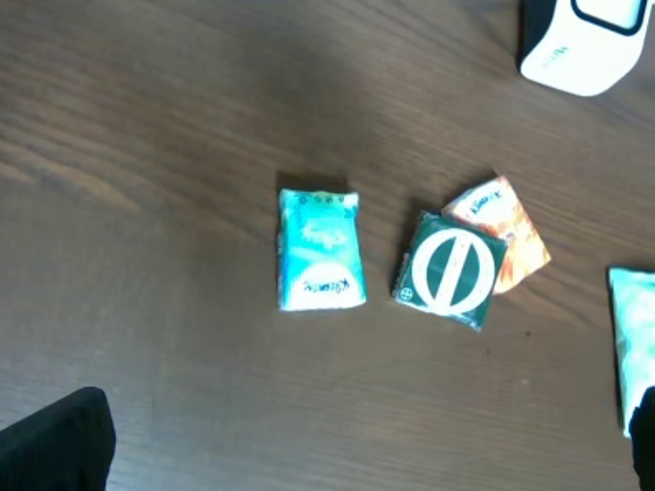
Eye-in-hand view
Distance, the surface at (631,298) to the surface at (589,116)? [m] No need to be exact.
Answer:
roughly 0.17 meters
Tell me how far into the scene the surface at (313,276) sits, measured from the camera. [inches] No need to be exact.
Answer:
It's roughly 13 inches from the lens.
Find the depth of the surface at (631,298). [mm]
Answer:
Depth: 417 millimeters.
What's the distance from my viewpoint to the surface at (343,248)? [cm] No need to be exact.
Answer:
It's about 34 centimeters away.
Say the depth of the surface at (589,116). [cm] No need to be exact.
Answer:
46 centimeters from the camera.
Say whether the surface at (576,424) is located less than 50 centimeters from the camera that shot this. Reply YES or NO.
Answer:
YES
